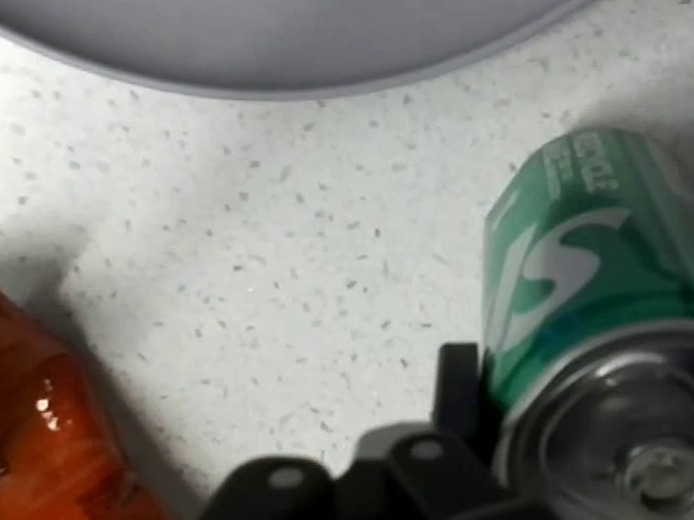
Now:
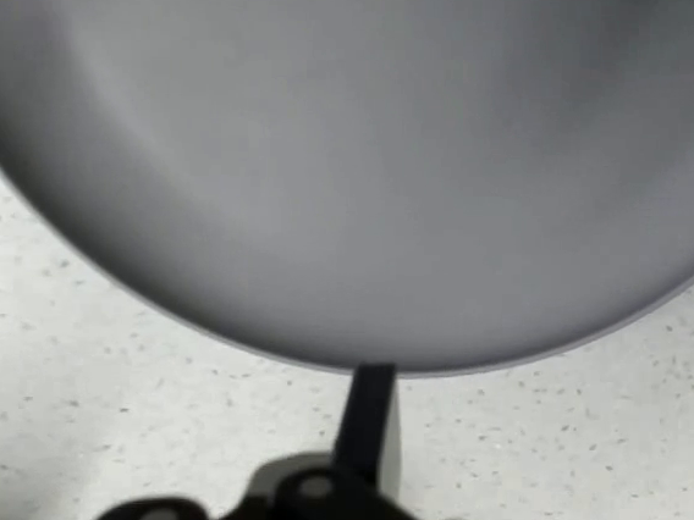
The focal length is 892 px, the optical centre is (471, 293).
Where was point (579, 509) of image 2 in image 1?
[359, 415]
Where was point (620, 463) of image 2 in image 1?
[421, 359]
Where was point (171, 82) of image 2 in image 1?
out of view
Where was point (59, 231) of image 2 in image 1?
out of view
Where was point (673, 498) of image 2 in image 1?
hidden
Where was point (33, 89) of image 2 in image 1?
out of view
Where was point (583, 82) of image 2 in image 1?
out of view
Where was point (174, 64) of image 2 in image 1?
out of view
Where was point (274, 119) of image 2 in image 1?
out of view
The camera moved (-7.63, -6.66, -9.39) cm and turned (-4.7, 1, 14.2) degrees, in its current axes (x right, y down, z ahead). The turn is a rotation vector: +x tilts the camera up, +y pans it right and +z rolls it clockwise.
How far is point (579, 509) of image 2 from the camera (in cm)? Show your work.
Same point in image 1: (359, 415)
Lens distortion: small
Corrected for the turn = (359, 415) rotated by (4.7, -1, -14.2) degrees = (369, 367)
Shift in x = 369 - 579 = -210 px
Pixels from centre = 369 - 471 = -102 px
Depth = (focal length * move right - pixels from centre * move ahead) / shift = (892 * (-7.63) - (-102) * (-9.39)) / (-210) = (-6805.96 - 957.78) / (-210) = -7763.74 / (-210) = 37.0 cm
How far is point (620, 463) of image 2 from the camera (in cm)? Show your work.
Same point in image 1: (421, 359)
Lens distortion: small
Corrected for the turn = (421, 359) rotated by (4.7, -1, -14.2) degrees = (414, 299)
Shift in x = 414 - 620 = -206 px
Pixels from centre = 414 - 471 = -57 px
Depth = (focal length * move right - pixels from centre * move ahead) / shift = (892 * (-7.63) - (-57) * (-9.39)) / (-206) = (-6805.96 - 535.23) / (-206) = -7341.19 / (-206) = 35.6 cm
